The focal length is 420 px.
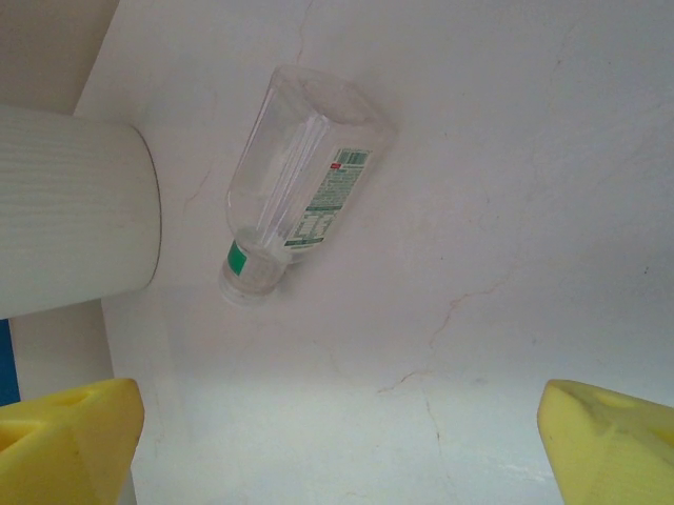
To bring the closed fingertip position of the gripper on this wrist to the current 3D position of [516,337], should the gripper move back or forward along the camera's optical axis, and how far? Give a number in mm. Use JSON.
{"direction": "forward", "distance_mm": 96}

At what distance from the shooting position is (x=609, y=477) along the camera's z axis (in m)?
0.071

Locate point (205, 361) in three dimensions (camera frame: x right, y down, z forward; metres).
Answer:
(-0.136, 0.115, 0.434)

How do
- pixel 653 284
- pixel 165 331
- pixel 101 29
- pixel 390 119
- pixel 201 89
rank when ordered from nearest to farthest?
1. pixel 653 284
2. pixel 390 119
3. pixel 201 89
4. pixel 165 331
5. pixel 101 29

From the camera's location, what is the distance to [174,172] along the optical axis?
44.5 centimetres

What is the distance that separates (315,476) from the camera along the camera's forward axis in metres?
0.314

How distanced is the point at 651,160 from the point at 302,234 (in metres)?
0.165

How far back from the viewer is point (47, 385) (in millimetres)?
683

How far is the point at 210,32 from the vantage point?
1.187 ft

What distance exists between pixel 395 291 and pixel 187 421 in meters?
0.371

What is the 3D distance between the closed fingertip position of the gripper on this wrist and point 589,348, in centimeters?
12.7

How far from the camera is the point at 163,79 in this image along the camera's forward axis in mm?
441

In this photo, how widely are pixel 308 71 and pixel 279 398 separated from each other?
24.8 centimetres

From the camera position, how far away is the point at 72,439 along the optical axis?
0.072 metres

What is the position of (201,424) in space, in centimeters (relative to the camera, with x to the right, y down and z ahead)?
(-14.8, 19.1, 45.8)

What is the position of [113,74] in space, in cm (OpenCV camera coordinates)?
(-30.2, -24.3, 55.8)

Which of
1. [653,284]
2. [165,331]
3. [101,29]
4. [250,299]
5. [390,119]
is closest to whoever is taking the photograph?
[653,284]

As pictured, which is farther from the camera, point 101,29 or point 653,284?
point 101,29

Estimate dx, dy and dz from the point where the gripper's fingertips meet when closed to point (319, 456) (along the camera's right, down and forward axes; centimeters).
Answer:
(-1.3, 11.8, 21.3)

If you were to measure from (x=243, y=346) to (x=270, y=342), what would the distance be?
4.4cm

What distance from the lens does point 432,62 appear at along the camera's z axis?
20.7cm

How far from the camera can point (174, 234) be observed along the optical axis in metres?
0.458

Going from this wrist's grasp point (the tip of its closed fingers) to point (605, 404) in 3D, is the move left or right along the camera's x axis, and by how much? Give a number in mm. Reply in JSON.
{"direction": "right", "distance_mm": 50}

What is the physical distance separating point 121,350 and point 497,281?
2.108ft

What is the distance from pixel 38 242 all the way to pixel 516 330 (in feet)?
1.409

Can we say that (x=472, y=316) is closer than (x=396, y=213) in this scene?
Yes

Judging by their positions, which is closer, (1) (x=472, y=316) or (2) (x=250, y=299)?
(1) (x=472, y=316)
